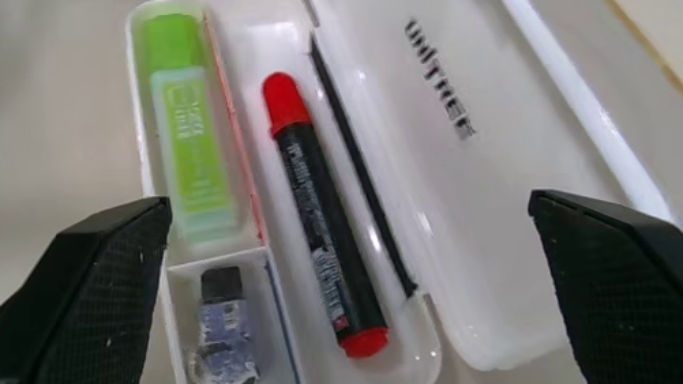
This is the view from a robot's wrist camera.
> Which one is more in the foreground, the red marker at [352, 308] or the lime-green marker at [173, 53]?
red marker
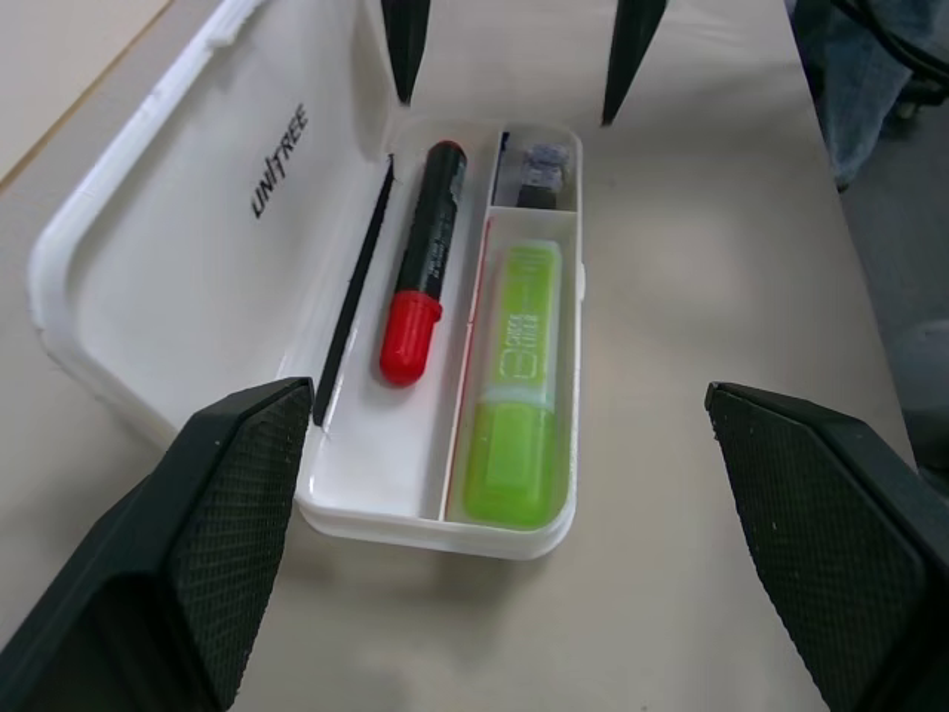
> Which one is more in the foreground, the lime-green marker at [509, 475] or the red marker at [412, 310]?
lime-green marker
